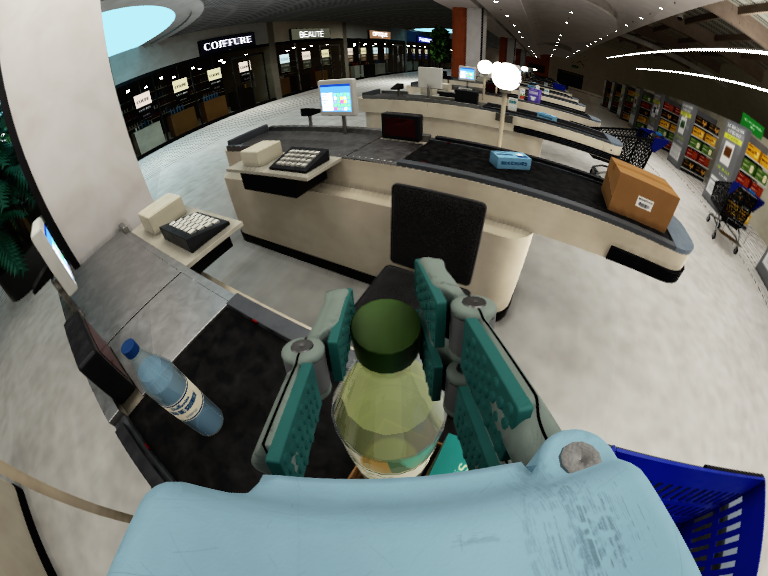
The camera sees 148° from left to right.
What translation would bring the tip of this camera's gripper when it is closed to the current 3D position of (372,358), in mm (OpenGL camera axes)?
(-5, -15, 9)

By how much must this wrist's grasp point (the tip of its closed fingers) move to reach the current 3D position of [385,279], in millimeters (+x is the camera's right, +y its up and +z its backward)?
(7, 56, -1324)

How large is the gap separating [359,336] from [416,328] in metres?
0.024

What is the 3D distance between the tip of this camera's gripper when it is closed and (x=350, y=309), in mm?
16

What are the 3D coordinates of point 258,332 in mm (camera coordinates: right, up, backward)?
(-334, -118, -740)

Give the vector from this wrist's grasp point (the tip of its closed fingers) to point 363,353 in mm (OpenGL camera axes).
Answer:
(-9, -13, 8)

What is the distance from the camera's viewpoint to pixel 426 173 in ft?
4.840

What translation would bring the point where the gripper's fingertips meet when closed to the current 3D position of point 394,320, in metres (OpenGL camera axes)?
(0.004, 0.000, 0.001)

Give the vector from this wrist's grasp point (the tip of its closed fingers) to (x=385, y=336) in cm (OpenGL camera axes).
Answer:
(0.0, -0.6, 0.7)

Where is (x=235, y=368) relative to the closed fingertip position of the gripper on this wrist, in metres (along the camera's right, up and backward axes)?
(-0.369, -0.186, -0.530)

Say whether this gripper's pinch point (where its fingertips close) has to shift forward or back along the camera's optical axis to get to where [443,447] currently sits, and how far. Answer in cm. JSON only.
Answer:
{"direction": "forward", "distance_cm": 15.1}

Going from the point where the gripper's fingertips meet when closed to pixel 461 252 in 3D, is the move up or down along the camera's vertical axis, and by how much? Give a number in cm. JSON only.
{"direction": "up", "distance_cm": 17.2}

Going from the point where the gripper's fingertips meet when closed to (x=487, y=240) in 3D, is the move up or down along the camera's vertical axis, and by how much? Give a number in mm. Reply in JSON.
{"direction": "up", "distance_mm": 252}

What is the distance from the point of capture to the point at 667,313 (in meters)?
1.730

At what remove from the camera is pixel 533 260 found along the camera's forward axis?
223.9 centimetres

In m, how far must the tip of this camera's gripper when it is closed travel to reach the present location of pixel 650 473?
0.503

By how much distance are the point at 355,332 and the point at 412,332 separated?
24mm

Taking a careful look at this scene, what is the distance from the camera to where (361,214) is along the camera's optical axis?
1714 mm

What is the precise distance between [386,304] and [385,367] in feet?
0.094

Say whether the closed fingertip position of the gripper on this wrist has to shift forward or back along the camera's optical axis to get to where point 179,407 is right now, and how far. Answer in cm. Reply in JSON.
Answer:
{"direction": "forward", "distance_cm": 29.9}
